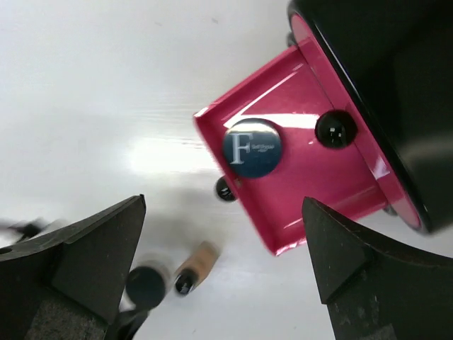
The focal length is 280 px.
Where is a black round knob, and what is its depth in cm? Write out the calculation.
Position in the image: (335, 129)
Endpoints: (315, 129), (357, 129)
Size in the image = 357 - 315 = 42 px
True size ≈ 2.9 cm
Distance from the camera = focal length * true size / size in the image = 280 * 2.9 / 42 = 19.3 cm
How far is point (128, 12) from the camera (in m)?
0.388
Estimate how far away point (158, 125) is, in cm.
39.2
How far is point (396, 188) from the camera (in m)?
0.193
